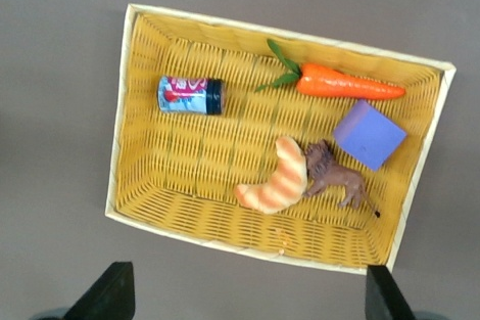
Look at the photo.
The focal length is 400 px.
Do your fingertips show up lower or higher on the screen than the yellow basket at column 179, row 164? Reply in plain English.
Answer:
In the photo, the fingertips appear lower than the yellow basket at column 179, row 164.
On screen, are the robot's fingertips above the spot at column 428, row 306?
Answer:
Yes.
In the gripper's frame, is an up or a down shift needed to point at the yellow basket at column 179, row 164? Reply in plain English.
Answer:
It's down.
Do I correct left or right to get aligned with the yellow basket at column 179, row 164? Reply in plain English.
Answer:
Left.
